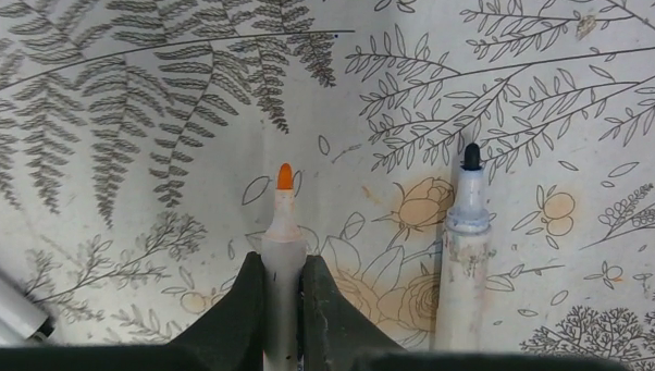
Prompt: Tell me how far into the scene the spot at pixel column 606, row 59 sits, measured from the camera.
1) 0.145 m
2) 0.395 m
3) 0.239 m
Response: 1

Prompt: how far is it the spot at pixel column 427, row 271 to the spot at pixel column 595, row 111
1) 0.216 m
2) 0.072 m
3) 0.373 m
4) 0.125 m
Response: 2

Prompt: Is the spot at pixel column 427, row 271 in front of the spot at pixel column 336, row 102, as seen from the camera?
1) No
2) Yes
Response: 1

